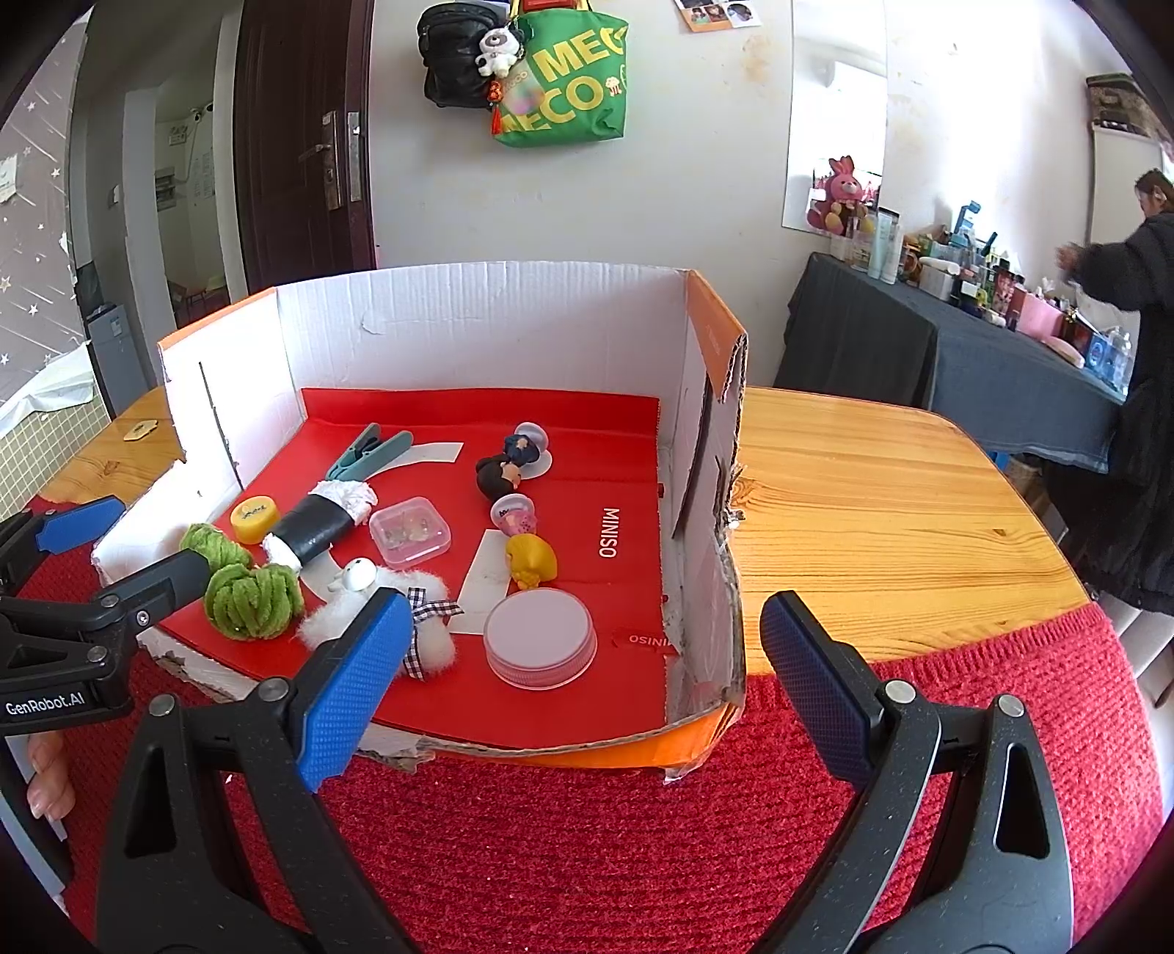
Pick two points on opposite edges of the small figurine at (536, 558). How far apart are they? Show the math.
Actual span ~ 1.9 cm
Edges: (508, 565), (555, 554)
Span in the image = sqrt((555 - 508)**2 + (565 - 554)**2) = 48 px
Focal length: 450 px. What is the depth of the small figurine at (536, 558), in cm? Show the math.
Distance = focal length * actual span / span in the image = 450 * 1.9 / 48 = 17.8 cm
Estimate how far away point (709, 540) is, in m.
0.154
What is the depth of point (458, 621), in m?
0.167
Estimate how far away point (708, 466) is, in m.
0.168
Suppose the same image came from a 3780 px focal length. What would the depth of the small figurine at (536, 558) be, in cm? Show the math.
Distance = focal length * actual span / span in the image = 3780 * 1.9 / 48 = 149.6 cm
